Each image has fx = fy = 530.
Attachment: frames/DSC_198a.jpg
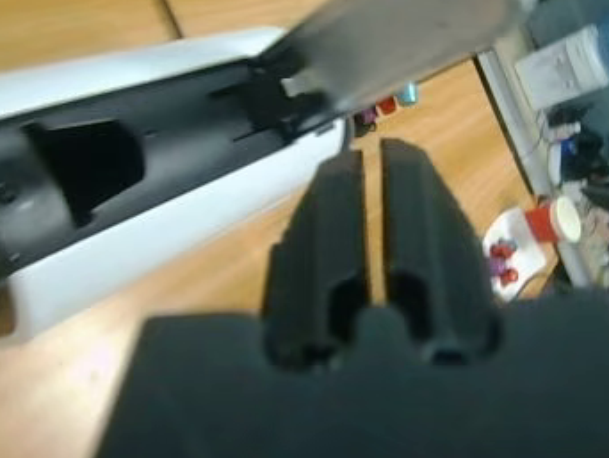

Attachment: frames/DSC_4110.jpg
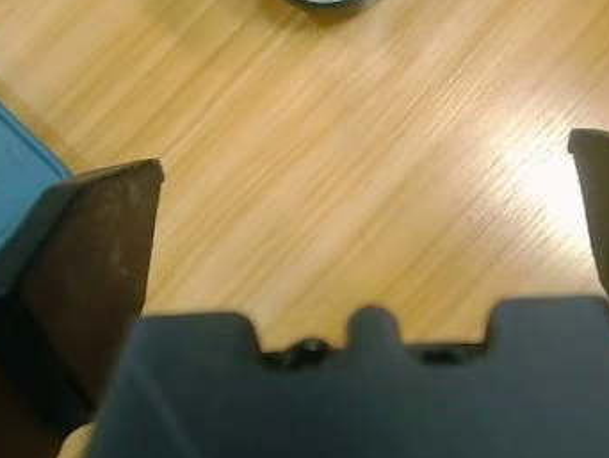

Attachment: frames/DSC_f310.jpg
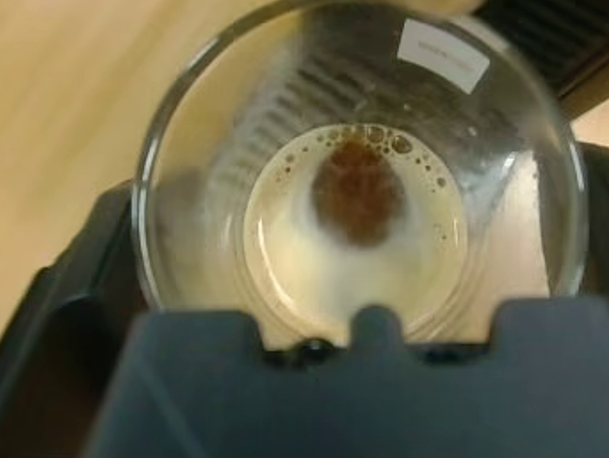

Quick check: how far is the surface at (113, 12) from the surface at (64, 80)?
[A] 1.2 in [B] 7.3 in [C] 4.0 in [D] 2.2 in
A
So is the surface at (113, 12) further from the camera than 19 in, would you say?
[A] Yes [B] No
B
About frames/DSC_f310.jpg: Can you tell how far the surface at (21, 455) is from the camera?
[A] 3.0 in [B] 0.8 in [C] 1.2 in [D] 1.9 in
A
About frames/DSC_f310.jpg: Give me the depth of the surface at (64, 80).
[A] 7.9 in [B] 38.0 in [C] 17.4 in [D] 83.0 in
A
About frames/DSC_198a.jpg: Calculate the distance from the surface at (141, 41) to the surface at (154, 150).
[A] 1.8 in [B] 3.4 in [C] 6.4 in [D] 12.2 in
D
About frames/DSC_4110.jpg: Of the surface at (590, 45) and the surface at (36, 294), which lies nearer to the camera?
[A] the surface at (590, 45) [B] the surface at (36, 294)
B
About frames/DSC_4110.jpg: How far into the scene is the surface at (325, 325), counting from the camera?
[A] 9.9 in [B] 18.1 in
A
